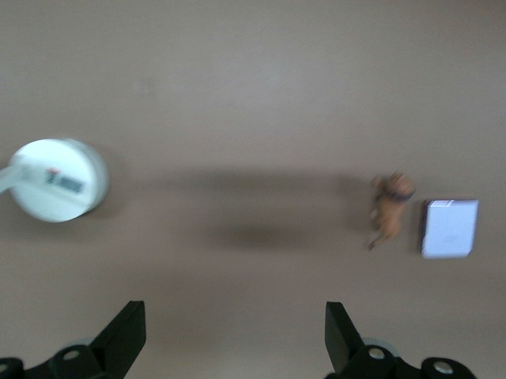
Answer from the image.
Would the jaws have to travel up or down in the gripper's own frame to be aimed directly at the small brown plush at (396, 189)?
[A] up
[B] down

A

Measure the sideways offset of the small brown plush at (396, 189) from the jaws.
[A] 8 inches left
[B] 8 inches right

B

